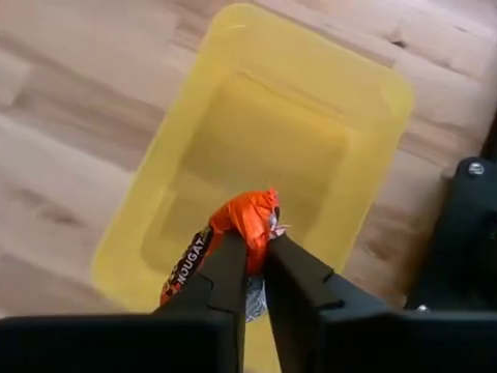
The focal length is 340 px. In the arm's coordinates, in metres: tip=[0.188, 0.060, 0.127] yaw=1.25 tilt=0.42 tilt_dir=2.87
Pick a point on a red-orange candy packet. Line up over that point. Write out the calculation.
Red-orange candy packet: at (241, 222)
Where the gripper would land: (245, 222)
Error right in the image: about -0.006 m
Error up in the image: about 0.008 m
Image right, in the arm's axes = (cos(yaw), sin(yaw)) = (cos(1.25), sin(1.25)) = (0.315, 0.949)
Image up, in the arm's axes = (-sin(yaw), cos(yaw)) = (-0.949, 0.315)
Move = error right * image right + error up * image up = -0.006 * (0.315, 0.949) + 0.008 * (-0.949, 0.315) = (-0.009, -0.003) m
New position = tip + move = (0.188, 0.060) + (-0.009, -0.003) = (0.179, 0.057) m
Length of the move = sqrt((-0.009)^2 + (-0.003)^2) = 0.009 m
Lined up to begin with (within 0.02 m)? 0.009 < 0.02, so yes
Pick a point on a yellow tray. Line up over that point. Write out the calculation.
Yellow tray: at (201, 155)
Where the gripper would land: (245, 222)
Error right in the image: about -0.034 m
Error up in the image: about 0.051 m
Image right, in the arm's axes = (cos(yaw), sin(yaw)) = (cos(1.25), sin(1.25)) = (0.315, 0.949)
Image up, in the arm's axes = (-sin(yaw), cos(yaw)) = (-0.949, 0.315)
Move = error right * image right + error up * image up = -0.034 * (0.315, 0.949) + 0.051 * (-0.949, 0.315) = (-0.059, -0.016) m
New position = tip + move = (0.188, 0.060) + (-0.059, -0.016) = (0.129, 0.044) m
Length of the move = sqrt((-0.059)^2 + (-0.016)^2) = 0.061 m
Lined up to begin with (within 0.02 m)? 0.061 >= 0.02, so no
